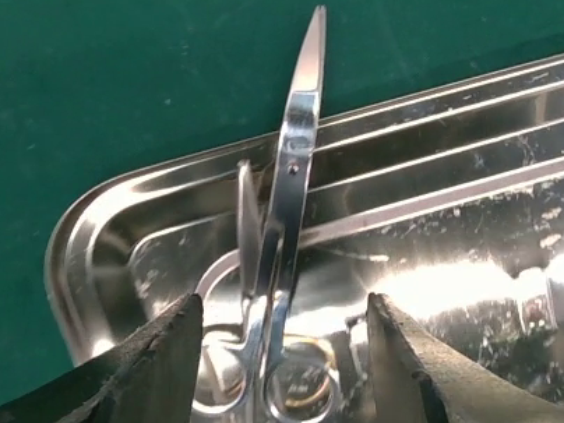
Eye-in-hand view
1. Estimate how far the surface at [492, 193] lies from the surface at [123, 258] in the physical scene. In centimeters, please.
12.3 centimeters
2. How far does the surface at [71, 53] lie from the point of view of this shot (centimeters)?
16.8 centimeters
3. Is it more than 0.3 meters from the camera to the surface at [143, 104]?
No
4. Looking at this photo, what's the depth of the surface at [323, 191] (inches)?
7.0 inches
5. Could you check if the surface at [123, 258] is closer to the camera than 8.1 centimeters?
No
